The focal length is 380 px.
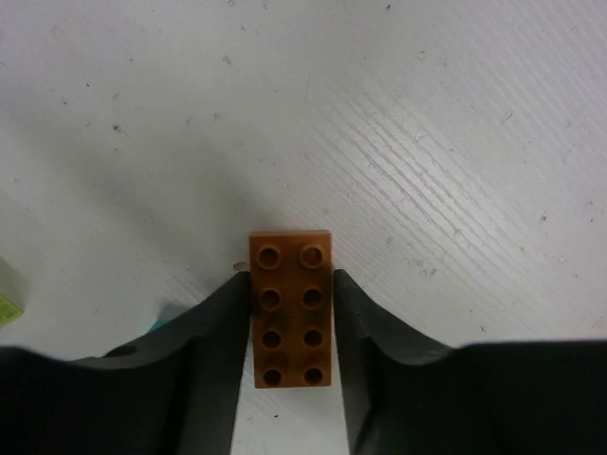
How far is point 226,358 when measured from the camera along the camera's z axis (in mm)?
99

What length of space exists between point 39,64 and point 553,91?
0.19 metres

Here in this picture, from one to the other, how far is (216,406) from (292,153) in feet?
0.30

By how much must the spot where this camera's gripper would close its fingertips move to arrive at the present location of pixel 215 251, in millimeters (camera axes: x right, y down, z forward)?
(-30, -11, 0)

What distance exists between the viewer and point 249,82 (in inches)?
5.47

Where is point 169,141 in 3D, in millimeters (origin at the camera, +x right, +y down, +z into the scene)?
(-51, -33, 141)

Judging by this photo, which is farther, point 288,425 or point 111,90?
point 288,425

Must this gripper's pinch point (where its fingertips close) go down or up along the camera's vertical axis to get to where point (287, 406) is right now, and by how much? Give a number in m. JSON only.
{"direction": "down", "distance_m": 0.058}

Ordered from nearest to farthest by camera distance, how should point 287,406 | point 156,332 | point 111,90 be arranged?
point 156,332 → point 111,90 → point 287,406

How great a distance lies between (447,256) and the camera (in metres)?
0.15

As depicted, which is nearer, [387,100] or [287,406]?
[387,100]

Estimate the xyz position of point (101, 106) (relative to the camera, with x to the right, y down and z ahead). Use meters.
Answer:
(-0.076, -0.046, 0.138)

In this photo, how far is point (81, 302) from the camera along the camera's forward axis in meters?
0.15

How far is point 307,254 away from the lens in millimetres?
141

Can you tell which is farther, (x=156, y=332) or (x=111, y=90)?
(x=111, y=90)

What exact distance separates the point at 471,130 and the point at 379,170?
39 millimetres

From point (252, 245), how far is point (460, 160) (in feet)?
0.29

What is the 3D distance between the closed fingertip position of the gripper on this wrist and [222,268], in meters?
0.03

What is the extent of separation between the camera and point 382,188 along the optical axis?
0.15 m

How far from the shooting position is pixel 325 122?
143 millimetres

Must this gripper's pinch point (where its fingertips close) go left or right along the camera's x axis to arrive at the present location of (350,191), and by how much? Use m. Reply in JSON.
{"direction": "right", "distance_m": 0.023}

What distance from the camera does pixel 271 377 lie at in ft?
0.48

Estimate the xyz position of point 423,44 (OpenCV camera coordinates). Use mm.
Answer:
(44, -70, 139)

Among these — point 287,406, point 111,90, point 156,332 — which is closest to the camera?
point 156,332

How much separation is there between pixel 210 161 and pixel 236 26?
0.05 metres

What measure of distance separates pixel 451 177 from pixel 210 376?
11.6 centimetres

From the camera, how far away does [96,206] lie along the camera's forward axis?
5.67 inches
